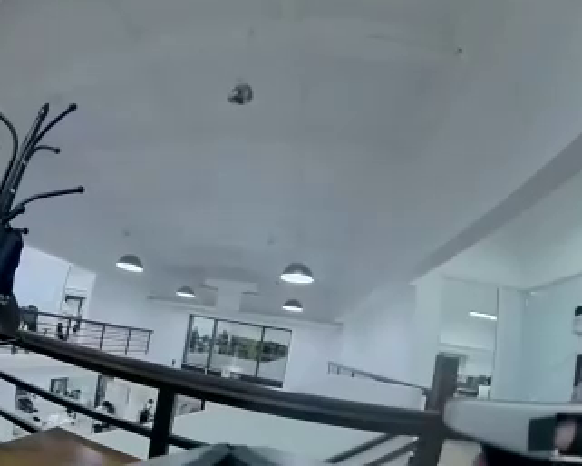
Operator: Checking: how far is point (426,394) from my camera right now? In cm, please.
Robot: about 212.0cm
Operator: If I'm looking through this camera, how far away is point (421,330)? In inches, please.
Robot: about 127.1in
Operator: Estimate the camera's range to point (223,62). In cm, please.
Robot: about 256.4cm
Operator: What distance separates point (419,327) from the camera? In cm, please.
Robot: about 325.0cm
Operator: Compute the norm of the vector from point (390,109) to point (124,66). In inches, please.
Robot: about 107.5in
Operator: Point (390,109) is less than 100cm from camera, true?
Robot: no
